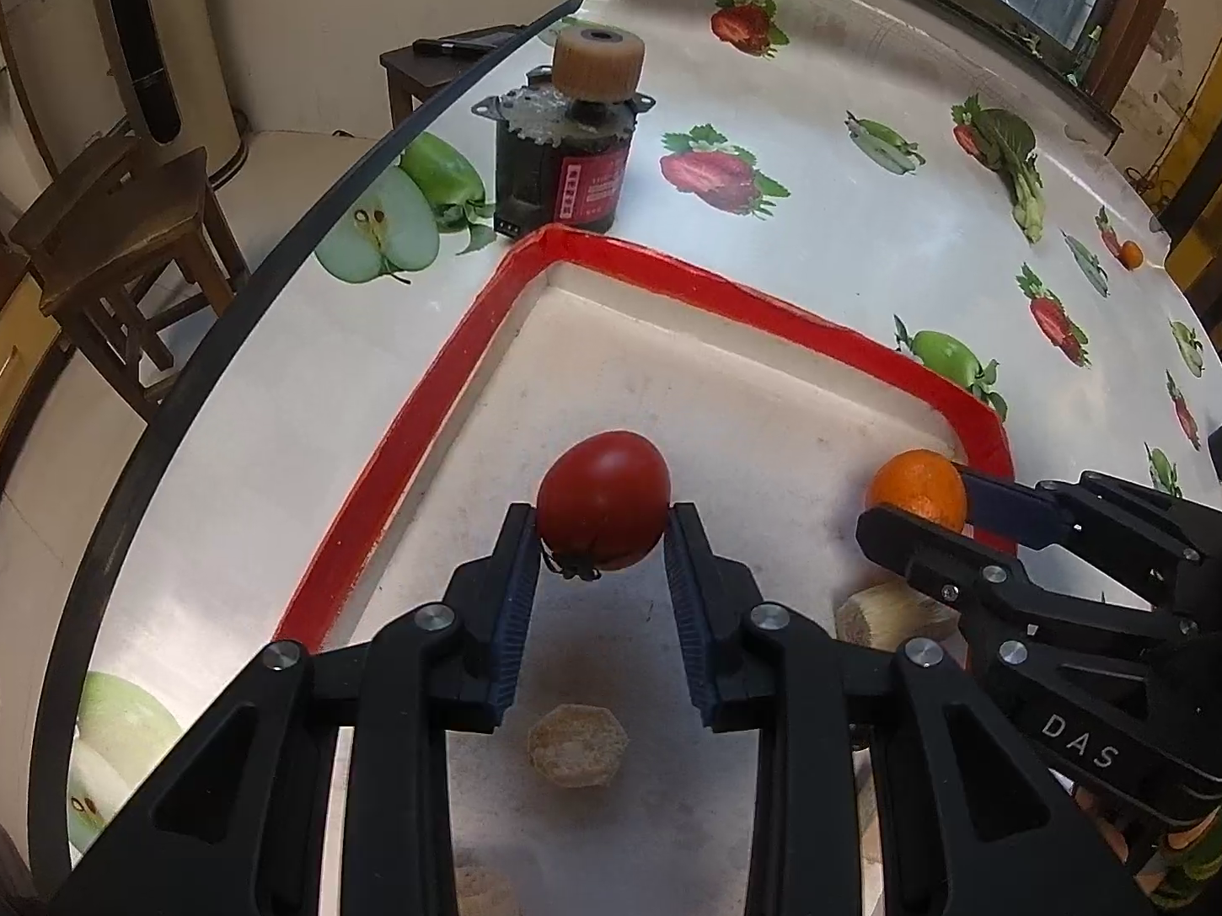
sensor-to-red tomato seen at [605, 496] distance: 10.5 cm.
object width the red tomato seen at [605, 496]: 3.1 cm.
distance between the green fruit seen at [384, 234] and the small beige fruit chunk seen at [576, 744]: 19.1 cm.
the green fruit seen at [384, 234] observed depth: 19.2 cm.
